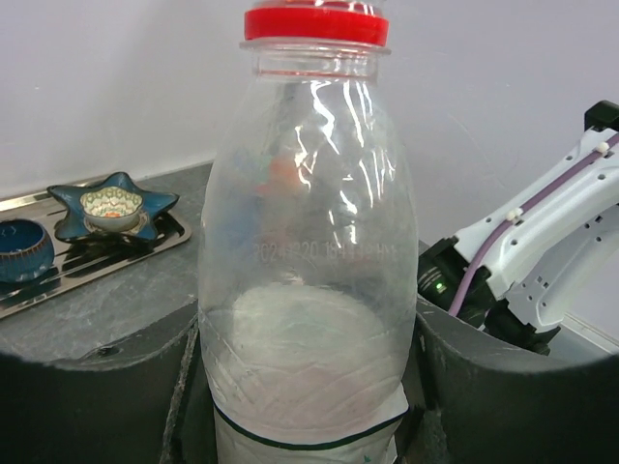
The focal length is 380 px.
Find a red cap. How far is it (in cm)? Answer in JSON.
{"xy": [265, 21], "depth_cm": 7.2}
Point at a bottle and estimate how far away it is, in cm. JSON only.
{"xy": [308, 246], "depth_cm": 7.4}
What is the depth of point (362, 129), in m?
0.076
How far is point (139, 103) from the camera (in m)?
0.751
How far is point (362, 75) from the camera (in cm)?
7.5
